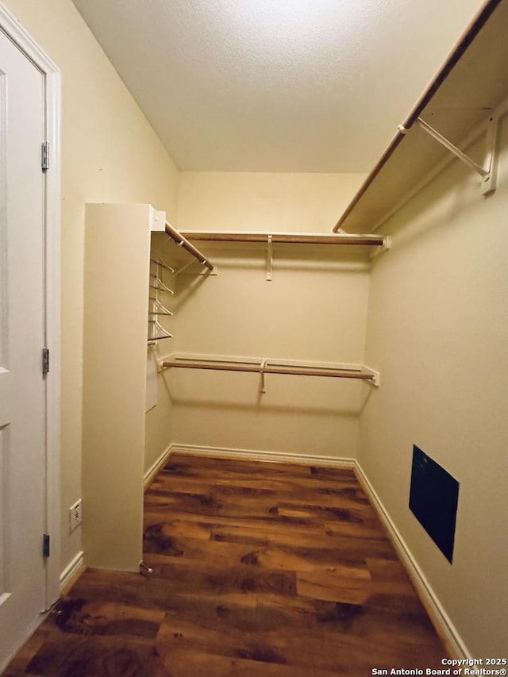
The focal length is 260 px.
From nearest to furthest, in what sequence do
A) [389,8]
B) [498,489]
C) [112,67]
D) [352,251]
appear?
[498,489]
[389,8]
[112,67]
[352,251]

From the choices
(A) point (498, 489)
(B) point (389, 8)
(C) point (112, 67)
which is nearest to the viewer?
(A) point (498, 489)

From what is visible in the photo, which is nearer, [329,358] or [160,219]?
[160,219]

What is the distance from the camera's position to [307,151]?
6.51 feet

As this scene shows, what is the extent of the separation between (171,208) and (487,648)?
304 centimetres

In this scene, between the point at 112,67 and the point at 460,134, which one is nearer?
the point at 460,134

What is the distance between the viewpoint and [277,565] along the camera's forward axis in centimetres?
140

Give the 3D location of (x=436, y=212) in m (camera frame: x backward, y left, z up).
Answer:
(-1.34, -0.95, 0.66)

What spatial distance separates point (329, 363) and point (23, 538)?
2.19 meters

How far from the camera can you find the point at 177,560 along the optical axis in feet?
4.60

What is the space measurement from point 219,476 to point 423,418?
163cm

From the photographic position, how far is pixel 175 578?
1305 millimetres

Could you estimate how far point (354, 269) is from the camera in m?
2.32

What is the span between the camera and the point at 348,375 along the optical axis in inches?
80.0

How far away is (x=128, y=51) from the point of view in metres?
1.32

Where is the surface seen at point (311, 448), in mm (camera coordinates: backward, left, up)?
(-2441, -546, -1046)

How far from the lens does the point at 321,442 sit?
2434 mm

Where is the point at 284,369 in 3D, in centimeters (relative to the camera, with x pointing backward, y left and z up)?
(-221, -26, -27)

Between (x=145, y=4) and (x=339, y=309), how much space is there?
213 centimetres

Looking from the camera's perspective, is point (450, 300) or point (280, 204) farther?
point (280, 204)

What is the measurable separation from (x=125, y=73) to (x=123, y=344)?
1519 millimetres

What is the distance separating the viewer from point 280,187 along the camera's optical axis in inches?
91.2

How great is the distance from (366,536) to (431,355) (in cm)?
122
